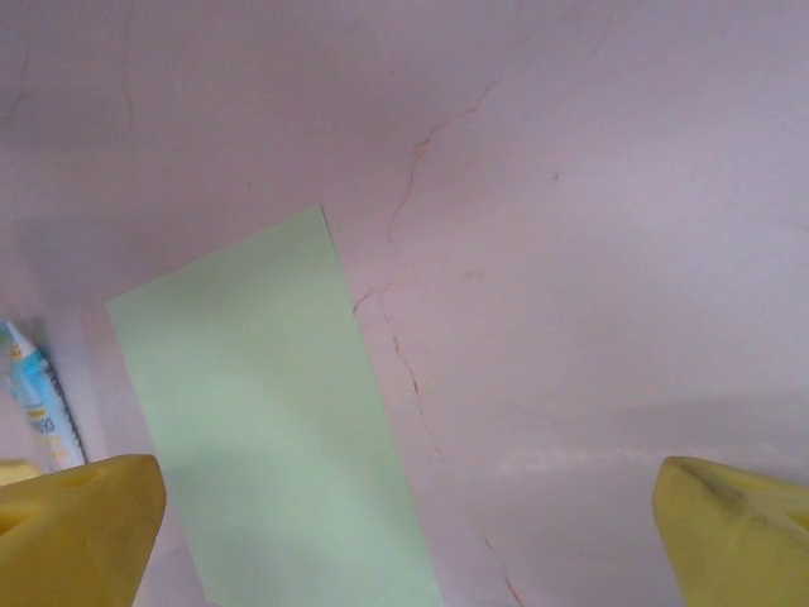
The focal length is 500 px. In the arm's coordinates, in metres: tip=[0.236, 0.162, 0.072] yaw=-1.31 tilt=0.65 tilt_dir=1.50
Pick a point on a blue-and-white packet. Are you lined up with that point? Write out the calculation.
Blue-and-white packet: pixel (32, 398)
Going straight down, the gripper lands at: (531, 377)
Error right in the image ≈ -0.367 m
Error up in the image ≈ -0.107 m
Image right, in the arm's axes = (cos(yaw), sin(yaw)) = (cos(-1.31), sin(-1.31)) = (0.258, -0.966)
Image up, in the arm's axes = (-sin(yaw), cos(yaw)) = (0.966, 0.258)
Move = error right × image right + error up × image up = -0.367 × (0.258, -0.966) + (-0.107) × (0.966, 0.258) = (-0.198, 0.327) m
Target = tip + move = (0.236, 0.162) + (-0.198, 0.327) = (0.038, 0.489) m
Distance to move = √((-0.198)² + 0.327²) = 0.382 m
Lined up (within 0.02 m)? 0.382 ≥ 0.02, so no
